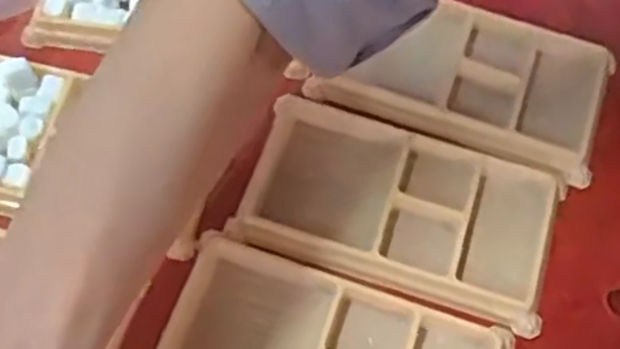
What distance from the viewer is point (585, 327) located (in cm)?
32.9

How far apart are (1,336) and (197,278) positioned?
12.2 cm

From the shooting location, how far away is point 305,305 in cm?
32.2

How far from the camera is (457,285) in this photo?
0.321 m

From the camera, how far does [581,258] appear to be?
34.7 centimetres

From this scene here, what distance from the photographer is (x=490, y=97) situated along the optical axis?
0.384 m

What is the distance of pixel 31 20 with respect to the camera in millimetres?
372

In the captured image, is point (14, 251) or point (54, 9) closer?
point (14, 251)

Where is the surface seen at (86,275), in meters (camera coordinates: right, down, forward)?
(-0.062, 0.028, 0.210)

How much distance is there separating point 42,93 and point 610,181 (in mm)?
268

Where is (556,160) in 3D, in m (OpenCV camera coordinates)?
(0.113, -0.005, 0.362)

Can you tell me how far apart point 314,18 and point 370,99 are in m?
0.121

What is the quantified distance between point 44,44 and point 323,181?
0.152 meters

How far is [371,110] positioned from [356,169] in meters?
0.031

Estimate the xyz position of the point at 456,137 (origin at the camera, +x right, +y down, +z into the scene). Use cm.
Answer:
(6.7, -1.6, 36.2)

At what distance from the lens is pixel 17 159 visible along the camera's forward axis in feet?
1.092

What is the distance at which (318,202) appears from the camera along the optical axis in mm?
346

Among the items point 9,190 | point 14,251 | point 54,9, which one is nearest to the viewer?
point 14,251

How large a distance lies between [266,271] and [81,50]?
0.145m

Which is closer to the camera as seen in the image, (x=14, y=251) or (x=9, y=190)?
(x=14, y=251)

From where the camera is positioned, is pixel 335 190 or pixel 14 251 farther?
pixel 335 190

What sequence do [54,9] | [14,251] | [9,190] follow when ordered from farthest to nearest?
[54,9], [9,190], [14,251]

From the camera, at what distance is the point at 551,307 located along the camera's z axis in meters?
0.332
